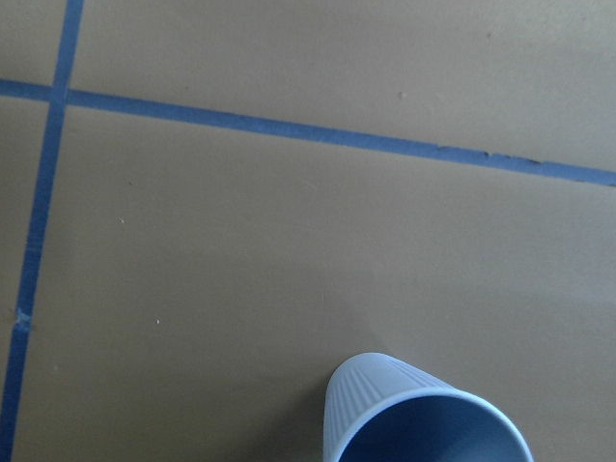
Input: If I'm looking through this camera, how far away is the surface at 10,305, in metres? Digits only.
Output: 0.261
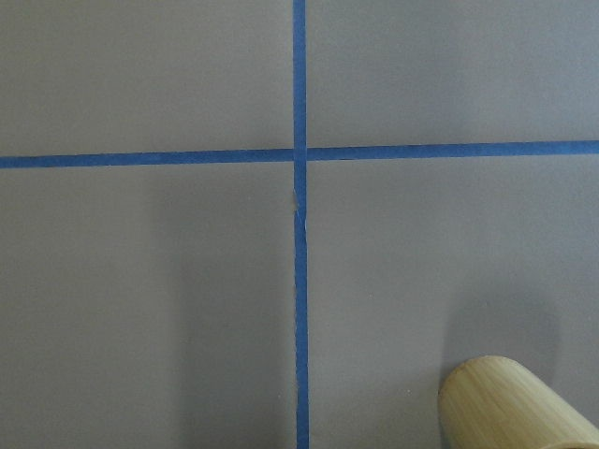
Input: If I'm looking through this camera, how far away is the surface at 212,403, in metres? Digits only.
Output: 0.358
